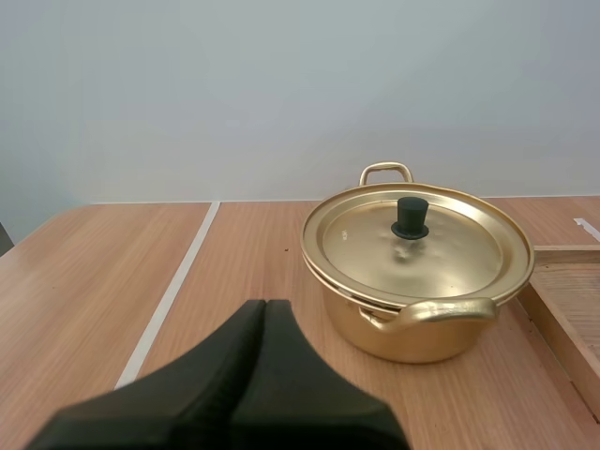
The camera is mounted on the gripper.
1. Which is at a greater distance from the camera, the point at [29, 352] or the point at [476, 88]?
the point at [476, 88]
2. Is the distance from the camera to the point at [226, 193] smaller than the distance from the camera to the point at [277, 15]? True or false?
false
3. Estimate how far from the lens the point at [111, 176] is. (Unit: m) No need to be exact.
about 0.49 m
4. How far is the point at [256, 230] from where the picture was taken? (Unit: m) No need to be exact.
about 0.44 m
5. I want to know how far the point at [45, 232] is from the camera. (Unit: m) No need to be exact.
about 0.45 m
